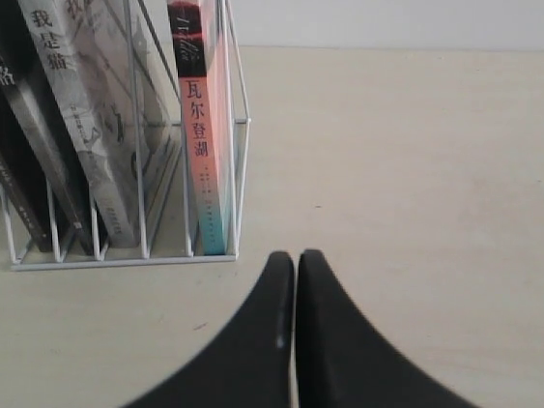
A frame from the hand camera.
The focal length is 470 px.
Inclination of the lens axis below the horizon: 42°
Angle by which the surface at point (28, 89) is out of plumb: 6°
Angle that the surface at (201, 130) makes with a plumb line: 1°
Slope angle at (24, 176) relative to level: 90°
